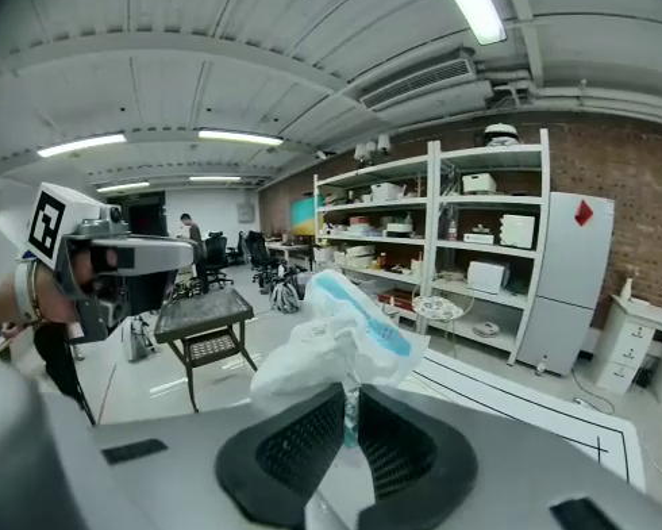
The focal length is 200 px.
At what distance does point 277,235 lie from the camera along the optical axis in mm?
6328

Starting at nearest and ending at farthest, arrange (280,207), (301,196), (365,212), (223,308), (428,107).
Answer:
(223,308) < (428,107) < (365,212) < (301,196) < (280,207)

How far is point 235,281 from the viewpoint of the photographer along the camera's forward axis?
4.717m

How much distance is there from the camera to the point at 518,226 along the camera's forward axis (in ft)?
4.175

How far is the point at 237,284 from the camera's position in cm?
450.8

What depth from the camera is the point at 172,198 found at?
5.488m

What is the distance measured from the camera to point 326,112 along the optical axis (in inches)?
109.19

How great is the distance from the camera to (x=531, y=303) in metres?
1.180

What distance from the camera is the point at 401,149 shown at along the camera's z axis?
2.669m

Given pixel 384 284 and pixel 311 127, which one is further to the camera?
pixel 311 127

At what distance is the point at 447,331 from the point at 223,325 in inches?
87.71

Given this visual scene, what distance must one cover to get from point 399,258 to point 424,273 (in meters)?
0.866

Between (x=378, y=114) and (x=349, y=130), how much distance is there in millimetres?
1257

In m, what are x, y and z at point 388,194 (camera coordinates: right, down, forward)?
(0.668, -0.857, 2.336)

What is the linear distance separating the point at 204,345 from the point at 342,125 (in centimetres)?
363.4

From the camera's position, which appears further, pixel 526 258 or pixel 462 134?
pixel 462 134

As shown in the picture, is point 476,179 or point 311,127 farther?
point 311,127

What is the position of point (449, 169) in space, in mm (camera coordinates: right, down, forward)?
(1336, -1143, 2062)

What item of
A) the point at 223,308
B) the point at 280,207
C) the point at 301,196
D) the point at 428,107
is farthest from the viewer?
the point at 280,207

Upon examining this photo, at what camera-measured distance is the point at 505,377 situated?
1.194 metres

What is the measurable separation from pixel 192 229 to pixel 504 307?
5017mm

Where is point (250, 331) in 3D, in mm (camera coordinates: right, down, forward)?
(-1010, 808, 2389)

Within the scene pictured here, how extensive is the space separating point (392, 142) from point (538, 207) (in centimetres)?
217.8
